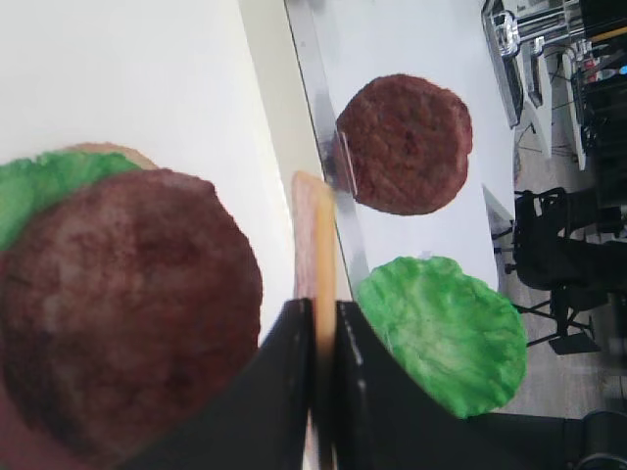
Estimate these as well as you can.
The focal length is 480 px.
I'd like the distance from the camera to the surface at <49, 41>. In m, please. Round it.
approx. 0.17 m
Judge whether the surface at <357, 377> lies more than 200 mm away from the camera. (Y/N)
N
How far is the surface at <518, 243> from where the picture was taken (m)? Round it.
approx. 3.07 m
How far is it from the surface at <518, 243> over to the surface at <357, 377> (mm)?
approx. 3257 mm
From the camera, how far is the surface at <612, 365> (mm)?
approx. 3677 mm
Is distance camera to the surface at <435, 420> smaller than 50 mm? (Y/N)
N
